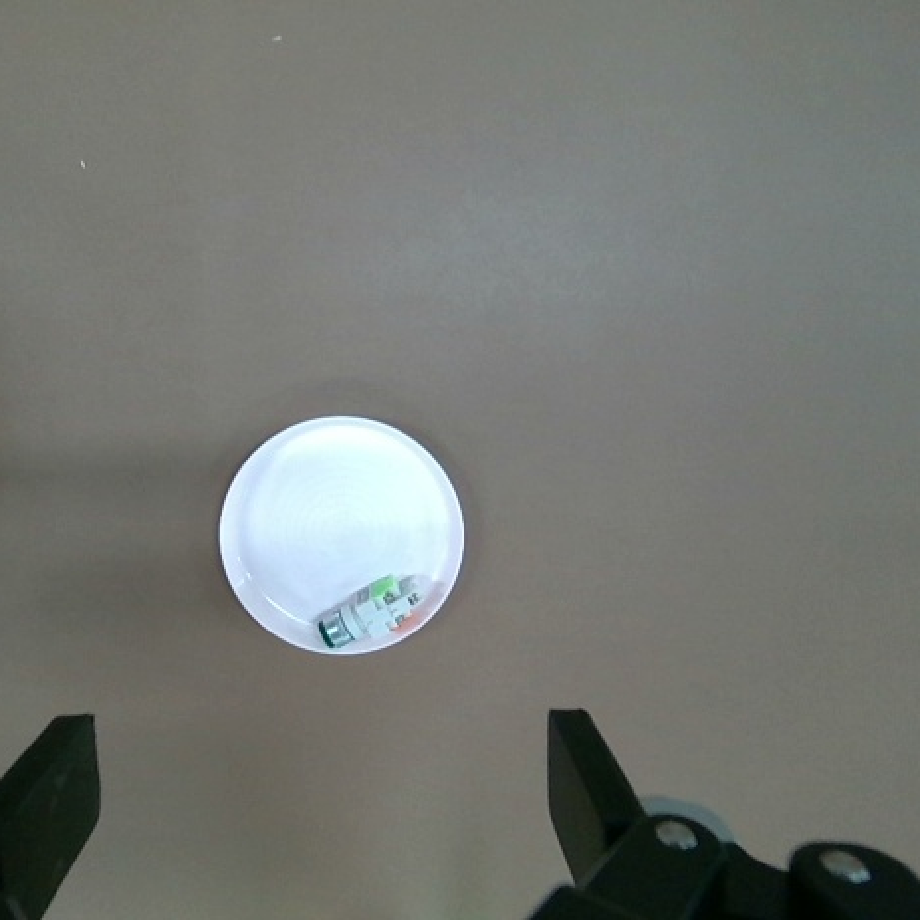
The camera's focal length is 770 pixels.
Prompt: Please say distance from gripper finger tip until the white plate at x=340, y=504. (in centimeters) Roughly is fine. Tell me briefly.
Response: About 43 cm.

